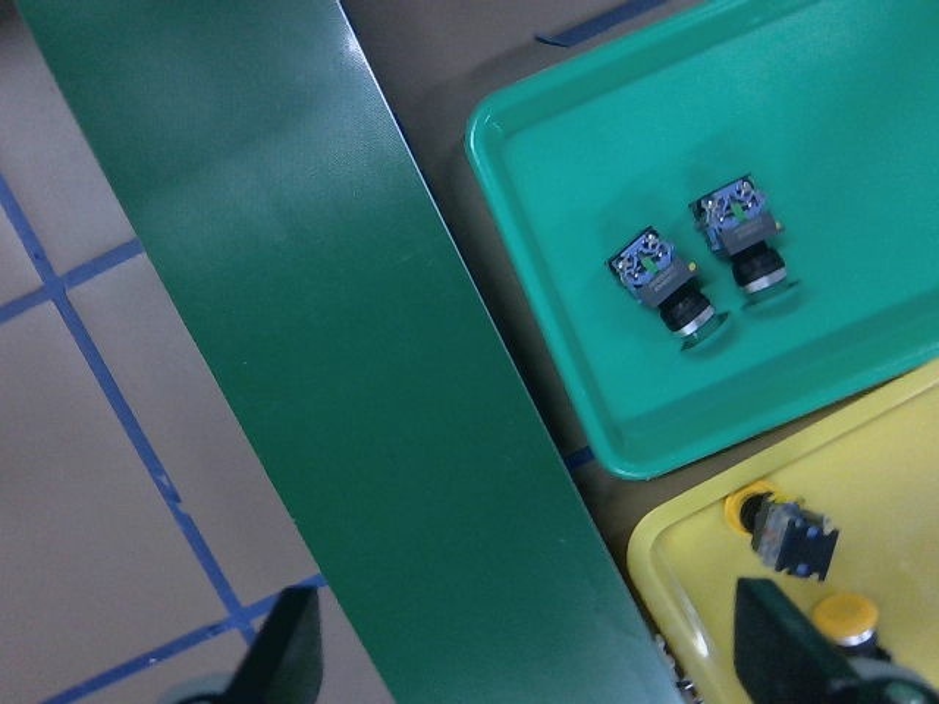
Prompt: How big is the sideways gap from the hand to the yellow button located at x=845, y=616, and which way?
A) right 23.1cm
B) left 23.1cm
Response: A

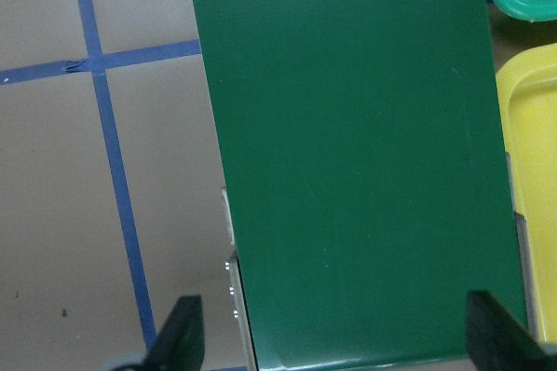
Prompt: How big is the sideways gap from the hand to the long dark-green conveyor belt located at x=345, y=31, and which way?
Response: Right 1.1cm

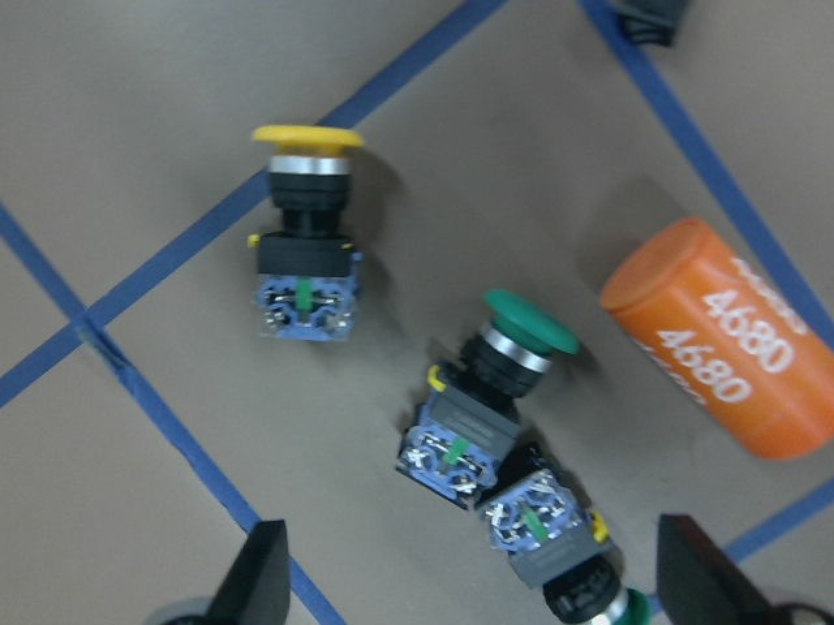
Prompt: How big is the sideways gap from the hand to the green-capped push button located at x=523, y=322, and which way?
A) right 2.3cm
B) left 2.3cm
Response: A

